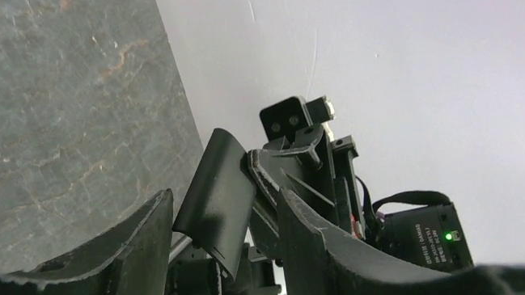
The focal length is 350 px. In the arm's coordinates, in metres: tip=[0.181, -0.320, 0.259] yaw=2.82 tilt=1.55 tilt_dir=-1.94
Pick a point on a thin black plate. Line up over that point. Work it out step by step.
Thin black plate: at (220, 195)
Going straight down, the gripper lands at: (224, 200)
Offset right in the picture ~ -0.003 m
Offset up in the picture ~ 0.001 m
Picture right, in the arm's axes = (cos(yaw), sin(yaw)) = (cos(2.82), sin(2.82)) = (-0.949, 0.316)
Picture up, in the arm's axes = (-sin(yaw), cos(yaw)) = (-0.316, -0.949)
Move = offset right * picture right + offset up * picture up = -0.003 * (-0.949, 0.316) + 0.001 * (-0.316, -0.949) = (0.003, -0.002) m
New position = tip + move = (0.181, -0.320) + (0.003, -0.002) = (0.184, -0.322) m
Distance to move = sqrt(0.003**2 + (-0.002)**2) = 0.004 m
Lined up to begin with (within 0.02 m)? 0.004 < 0.02, so yes
